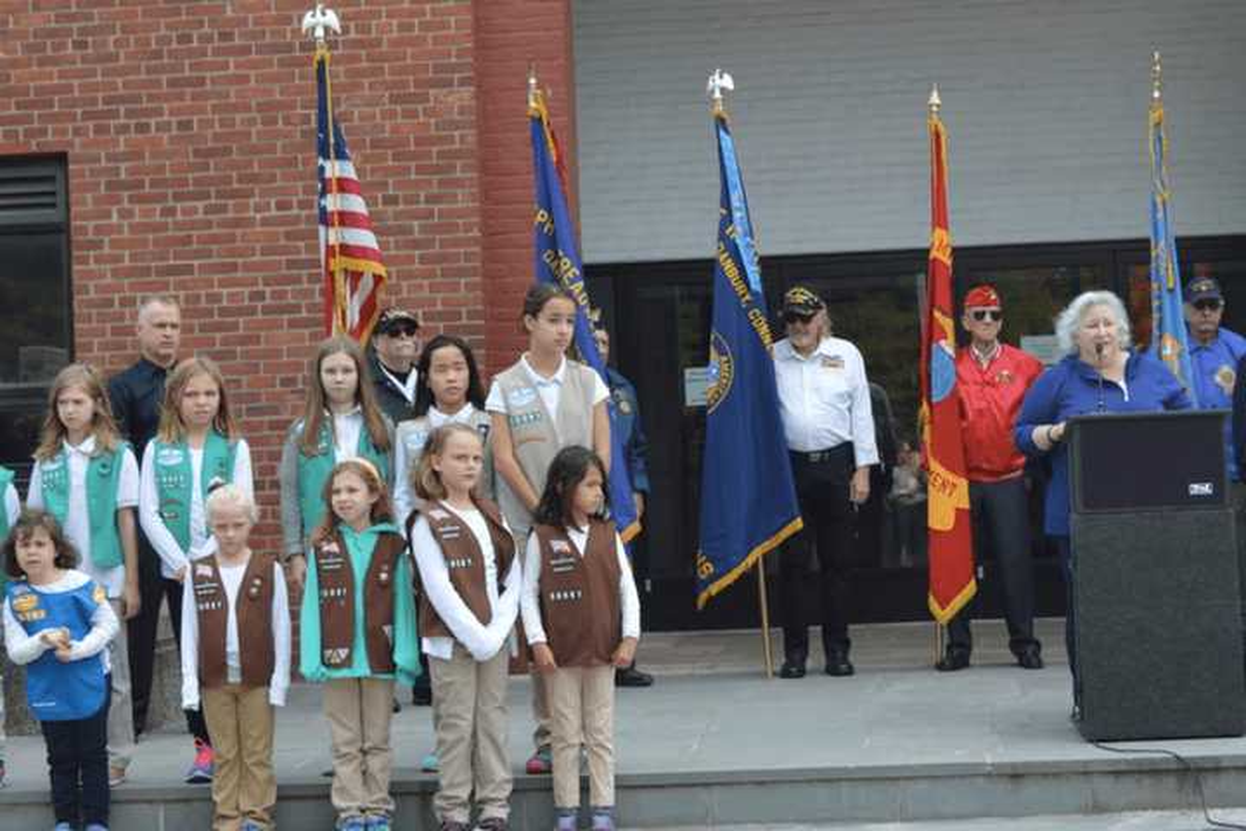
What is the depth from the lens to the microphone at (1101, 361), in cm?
882.0
